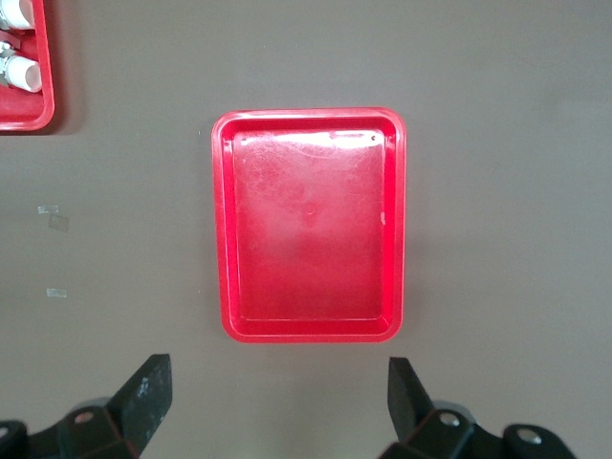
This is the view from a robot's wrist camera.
Camera-to-tray seen at (311, 181) range? 537 millimeters.
Determine whether the tray seen at (311, 181) is narrower than 470 millimeters. Yes or no? Yes.
